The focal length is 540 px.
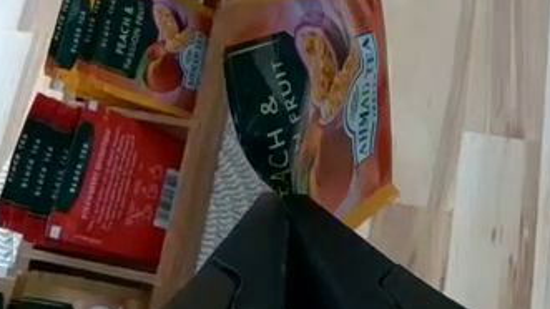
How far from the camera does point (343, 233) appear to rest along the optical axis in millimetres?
88

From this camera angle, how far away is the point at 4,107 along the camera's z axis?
33.5 cm

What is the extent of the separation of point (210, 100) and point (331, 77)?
168mm

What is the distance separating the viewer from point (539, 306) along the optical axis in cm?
29.1

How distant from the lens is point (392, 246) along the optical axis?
0.30 m

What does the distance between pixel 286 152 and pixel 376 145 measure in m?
0.05

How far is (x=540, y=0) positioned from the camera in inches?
13.18

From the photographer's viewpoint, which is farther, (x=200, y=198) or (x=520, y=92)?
(x=520, y=92)

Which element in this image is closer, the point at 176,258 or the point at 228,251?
the point at 228,251

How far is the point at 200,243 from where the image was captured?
0.972 feet

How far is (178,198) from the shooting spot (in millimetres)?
256

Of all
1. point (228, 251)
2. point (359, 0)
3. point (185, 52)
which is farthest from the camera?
point (185, 52)

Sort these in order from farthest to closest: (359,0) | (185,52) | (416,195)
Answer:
1. (416,195)
2. (185,52)
3. (359,0)

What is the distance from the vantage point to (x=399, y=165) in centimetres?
31.3

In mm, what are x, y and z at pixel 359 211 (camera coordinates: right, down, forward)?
(21, 14, 138)

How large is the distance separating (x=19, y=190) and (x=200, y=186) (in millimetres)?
90

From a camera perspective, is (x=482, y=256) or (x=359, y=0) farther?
(x=482, y=256)

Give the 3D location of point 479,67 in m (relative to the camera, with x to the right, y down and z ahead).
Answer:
(0.122, -0.052, 0.326)

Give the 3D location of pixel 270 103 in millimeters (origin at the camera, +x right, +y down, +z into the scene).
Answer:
(-1, -9, 100)

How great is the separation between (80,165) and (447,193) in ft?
0.65

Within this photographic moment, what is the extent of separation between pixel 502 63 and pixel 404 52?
5.8cm

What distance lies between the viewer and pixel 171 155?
28.1 cm
